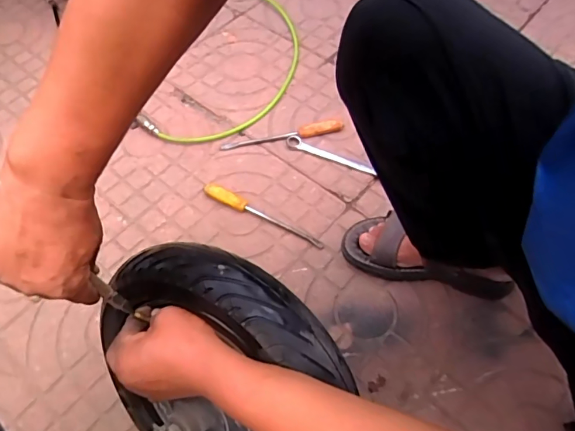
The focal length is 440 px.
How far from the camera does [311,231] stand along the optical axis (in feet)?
2.716

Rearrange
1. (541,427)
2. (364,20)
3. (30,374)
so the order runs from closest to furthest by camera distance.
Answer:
(364,20), (541,427), (30,374)

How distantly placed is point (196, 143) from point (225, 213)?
0.640ft

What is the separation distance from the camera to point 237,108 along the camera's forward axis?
1008mm

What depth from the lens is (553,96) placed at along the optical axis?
0.417 metres

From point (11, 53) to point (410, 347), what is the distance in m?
1.205

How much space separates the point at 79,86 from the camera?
0.303 metres

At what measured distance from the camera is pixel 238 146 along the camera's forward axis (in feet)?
3.103

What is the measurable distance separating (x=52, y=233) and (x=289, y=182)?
581 millimetres

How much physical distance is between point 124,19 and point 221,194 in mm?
590

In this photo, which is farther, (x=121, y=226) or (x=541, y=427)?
(x=121, y=226)

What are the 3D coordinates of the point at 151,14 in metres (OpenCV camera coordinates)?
(-0.087, -0.129, 0.284)

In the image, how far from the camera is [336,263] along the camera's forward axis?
2.594 feet

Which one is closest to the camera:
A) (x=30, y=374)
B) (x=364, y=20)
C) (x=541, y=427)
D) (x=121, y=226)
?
(x=364, y=20)

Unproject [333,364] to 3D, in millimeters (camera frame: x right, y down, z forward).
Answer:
(42, 137, 409)

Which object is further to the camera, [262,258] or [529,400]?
[262,258]

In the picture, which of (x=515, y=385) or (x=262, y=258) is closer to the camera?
(x=515, y=385)

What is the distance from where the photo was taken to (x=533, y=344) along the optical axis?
697 mm

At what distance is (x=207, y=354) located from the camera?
399 mm

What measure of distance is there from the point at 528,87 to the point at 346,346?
0.465 metres

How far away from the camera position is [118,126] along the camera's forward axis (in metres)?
0.330

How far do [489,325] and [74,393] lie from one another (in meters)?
0.672

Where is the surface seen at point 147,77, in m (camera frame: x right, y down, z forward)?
(-0.100, -0.098, 0.316)
